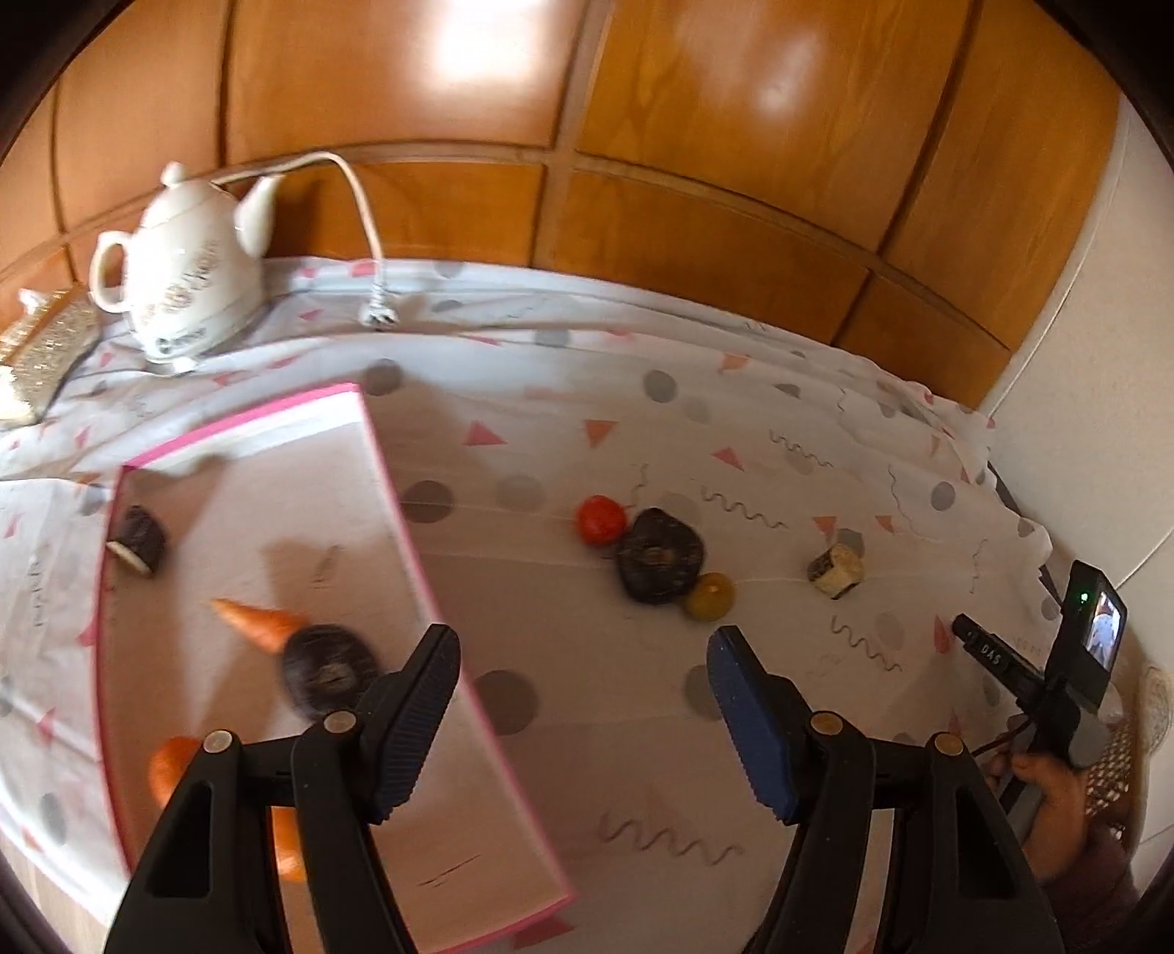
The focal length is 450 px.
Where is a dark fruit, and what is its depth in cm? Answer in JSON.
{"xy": [658, 555], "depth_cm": 23.3}
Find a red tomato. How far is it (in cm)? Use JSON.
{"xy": [601, 521], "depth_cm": 24.5}
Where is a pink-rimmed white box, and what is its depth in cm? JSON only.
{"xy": [275, 505], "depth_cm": 21.9}
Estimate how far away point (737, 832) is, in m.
0.163
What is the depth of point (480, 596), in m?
0.219
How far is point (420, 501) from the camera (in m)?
0.245
